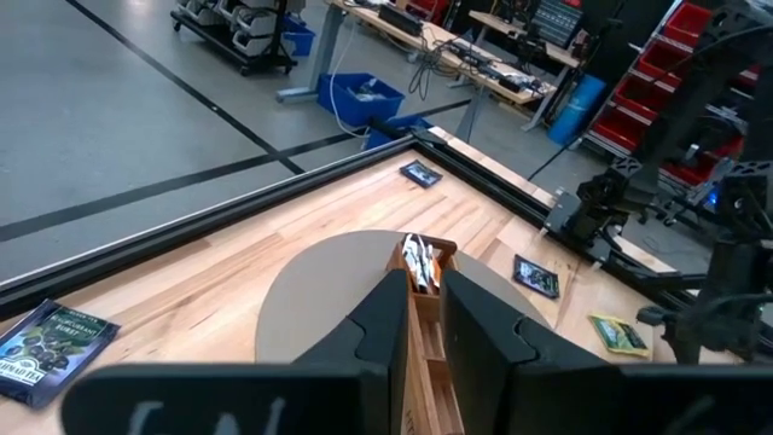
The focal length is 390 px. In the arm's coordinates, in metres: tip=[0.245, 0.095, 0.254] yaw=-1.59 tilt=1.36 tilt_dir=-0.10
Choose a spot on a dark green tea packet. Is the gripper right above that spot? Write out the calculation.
Dark green tea packet: at (54, 342)
Where the gripper would land: below the image
Gap right in the image ≈ -0.198 m
Gap up in the image ≈ 0.121 m
Image right, in the arm's axes = (cos(yaw), sin(yaw)) = (cos(-1.59), sin(-1.59)) = (-0.019, -1.000)
Image up, in the arm's axes = (-sin(yaw), cos(yaw)) = (1.000, -0.019)
Move = gap right × image right + gap up × image up = -0.198 × (-0.019, -1.000) + 0.121 × (1.000, -0.019) = (0.125, 0.196) m
Goal = tip + move = (0.245, 0.095) + (0.125, 0.196) = (0.370, 0.291) m
Length of the move = √(0.125² + 0.196²) = 0.232 m
Lined up (within 0.02 m)? 0.232 ≥ 0.02, so no
